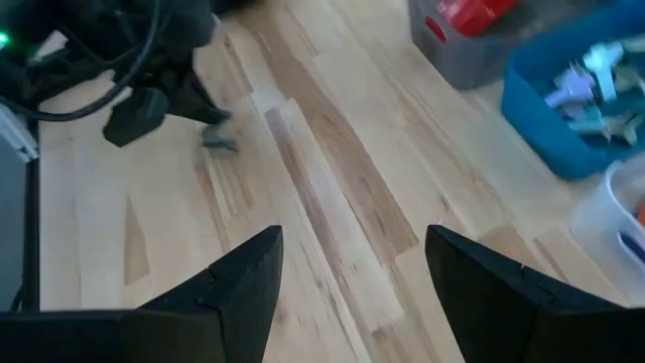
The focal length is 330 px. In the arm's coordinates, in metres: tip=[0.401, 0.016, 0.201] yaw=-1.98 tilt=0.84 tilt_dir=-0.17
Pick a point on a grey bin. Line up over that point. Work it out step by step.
Grey bin: pixel (467, 58)
Spot straight below the gripper: (400, 301)
Offset right in the image ≈ 0.090 m
Offset up in the image ≈ 0.220 m
Image right, in the arm's axes = (cos(yaw), sin(yaw)) = (cos(-1.98), sin(-1.98)) = (-0.398, -0.917)
Image up, in the arm's axes = (-sin(yaw), cos(yaw)) = (0.917, -0.398)
Move = offset right × image right + offset up × image up = 0.090 × (-0.398, -0.917) + 0.220 × (0.917, -0.398) = (0.166, -0.170) m
Goal = tip + move = (0.401, 0.016) + (0.166, -0.170) = (0.567, -0.154) m
Length of the move = √(0.166² + (-0.170)²) = 0.238 m
Lined up already (within 0.02 m)? 0.238 ≥ 0.02, so no
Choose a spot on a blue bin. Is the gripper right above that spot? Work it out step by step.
Blue bin: pixel (574, 159)
Spot straight below the gripper: (400, 301)
Offset right in the image ≈ 0.157 m
Offset up in the image ≈ 0.104 m
Image right, in the arm's axes = (cos(yaw), sin(yaw)) = (cos(-1.98), sin(-1.98)) = (-0.398, -0.917)
Image up, in the arm's axes = (-sin(yaw), cos(yaw)) = (0.917, -0.398)
Move = offset right × image right + offset up × image up = 0.157 × (-0.398, -0.917) + 0.104 × (0.917, -0.398) = (0.033, -0.185) m
Goal = tip + move = (0.401, 0.016) + (0.033, -0.185) = (0.434, -0.169) m
Length of the move = √(0.033² + (-0.185)²) = 0.188 m
Lined up (within 0.02 m)? 0.188 ≥ 0.02, so no
